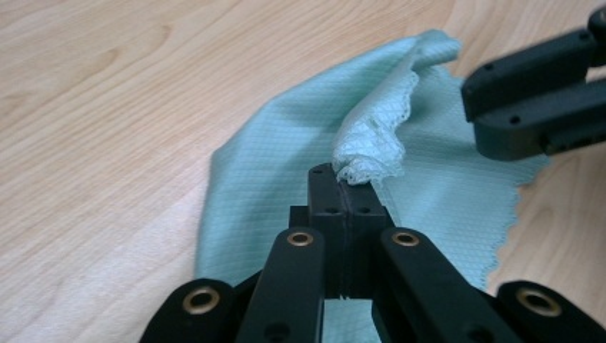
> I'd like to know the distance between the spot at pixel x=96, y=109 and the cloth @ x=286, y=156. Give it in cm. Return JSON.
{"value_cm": 9.8}
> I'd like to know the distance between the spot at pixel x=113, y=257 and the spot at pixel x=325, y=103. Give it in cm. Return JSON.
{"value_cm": 11.0}
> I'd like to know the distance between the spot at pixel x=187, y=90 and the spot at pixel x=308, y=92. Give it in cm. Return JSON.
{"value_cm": 6.7}
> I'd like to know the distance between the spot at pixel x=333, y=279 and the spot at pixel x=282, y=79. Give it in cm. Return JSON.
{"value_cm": 12.8}
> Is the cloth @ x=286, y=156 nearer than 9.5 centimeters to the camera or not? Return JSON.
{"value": false}
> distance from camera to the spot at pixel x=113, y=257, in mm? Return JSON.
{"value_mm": 120}
